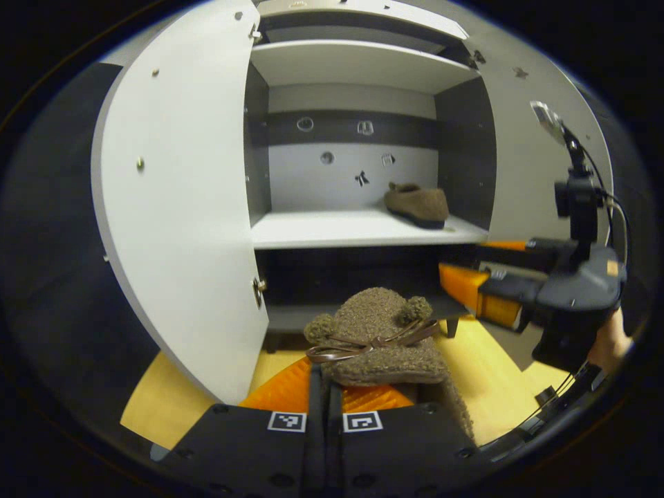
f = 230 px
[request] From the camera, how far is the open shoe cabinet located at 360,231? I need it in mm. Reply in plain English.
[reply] The open shoe cabinet located at 360,231 is at a depth of 414mm.
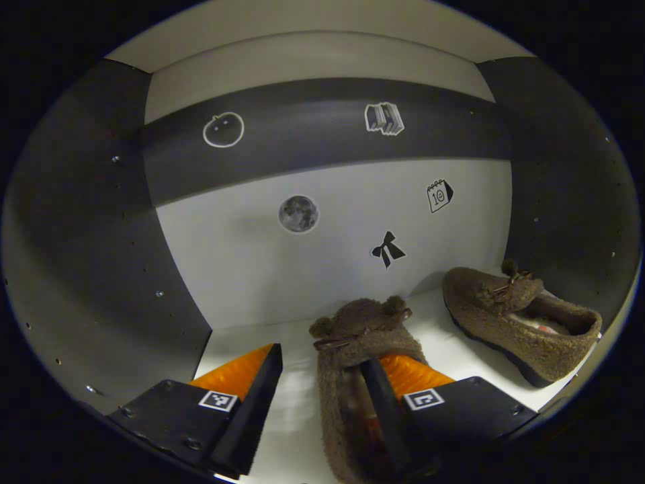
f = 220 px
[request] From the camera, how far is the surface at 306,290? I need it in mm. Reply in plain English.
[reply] The surface at 306,290 is at a depth of 252mm.
